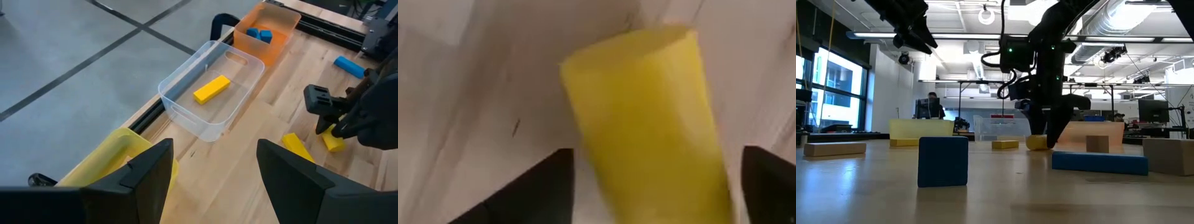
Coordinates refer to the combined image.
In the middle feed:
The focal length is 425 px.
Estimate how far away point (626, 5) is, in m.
0.108
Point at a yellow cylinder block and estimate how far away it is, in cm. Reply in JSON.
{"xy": [654, 170], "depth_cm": 8.5}
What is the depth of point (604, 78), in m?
0.081
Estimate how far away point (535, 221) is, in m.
0.074
